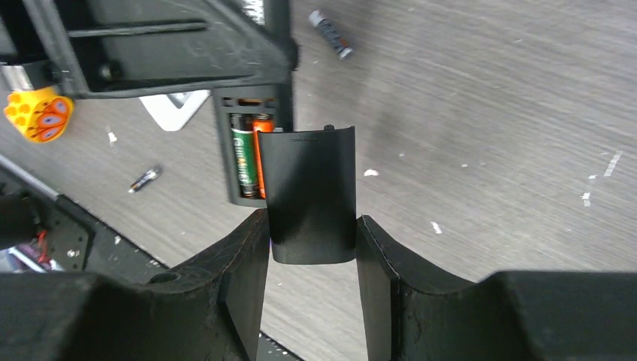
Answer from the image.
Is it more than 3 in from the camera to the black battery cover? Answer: yes
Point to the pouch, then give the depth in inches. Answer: The camera can't see the pouch from here.
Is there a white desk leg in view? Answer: no
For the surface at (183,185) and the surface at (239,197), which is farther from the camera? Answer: the surface at (183,185)
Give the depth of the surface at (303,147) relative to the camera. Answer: about 5.1 in
